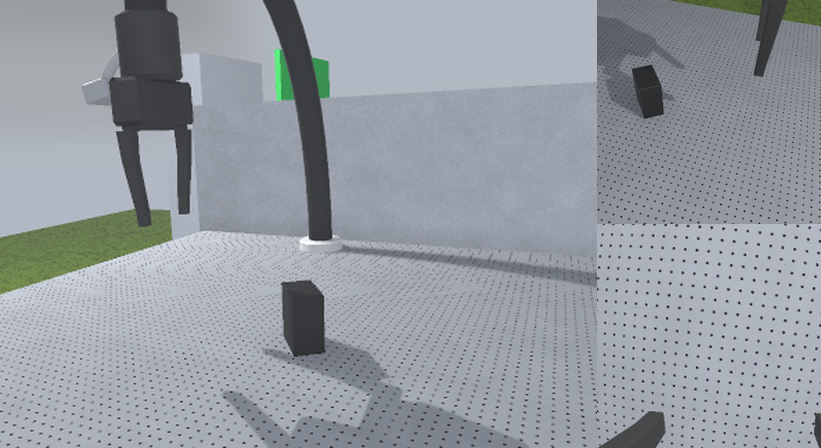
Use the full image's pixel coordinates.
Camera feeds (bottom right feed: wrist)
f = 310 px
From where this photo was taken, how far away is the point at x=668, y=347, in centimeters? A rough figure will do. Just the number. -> 31
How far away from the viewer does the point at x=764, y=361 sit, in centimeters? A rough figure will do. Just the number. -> 30
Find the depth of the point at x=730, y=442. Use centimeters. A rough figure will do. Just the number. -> 32
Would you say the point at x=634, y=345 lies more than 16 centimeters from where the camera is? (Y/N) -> Y.
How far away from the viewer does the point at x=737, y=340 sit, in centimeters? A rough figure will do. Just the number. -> 30
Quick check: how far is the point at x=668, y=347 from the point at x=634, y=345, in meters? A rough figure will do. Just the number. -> 0.04
